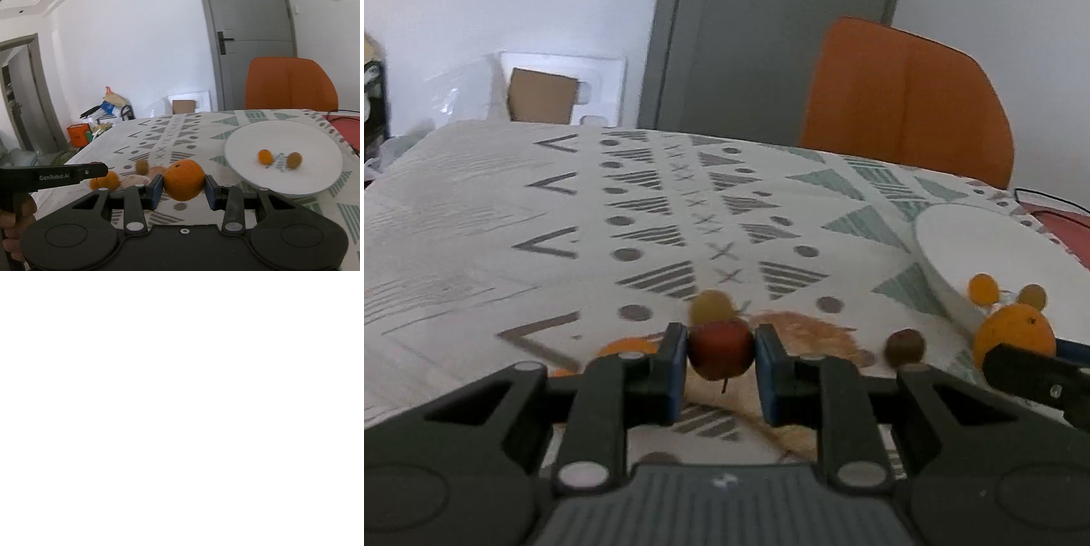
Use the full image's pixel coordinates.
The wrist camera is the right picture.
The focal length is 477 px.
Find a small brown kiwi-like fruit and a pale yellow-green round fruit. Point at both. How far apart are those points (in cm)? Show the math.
Small brown kiwi-like fruit: pixel (904, 346), depth ≈ 25.4 cm
Pale yellow-green round fruit: pixel (711, 306), depth ≈ 24.8 cm
Gap across the image ≈ 11.4 cm
Depth gap = 25.4 - 24.8 = 0.6 cm
Straight-line distance = √(gap across the image² + depth gap²) = √(11.4² + 0.6²) = 11.4 cm
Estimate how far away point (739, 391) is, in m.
0.213
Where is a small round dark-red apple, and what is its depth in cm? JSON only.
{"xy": [721, 349], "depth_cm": 13.5}
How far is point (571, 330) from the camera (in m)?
0.232
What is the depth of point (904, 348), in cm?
25.3
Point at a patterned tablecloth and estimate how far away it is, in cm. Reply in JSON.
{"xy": [487, 206], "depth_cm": 31.3}
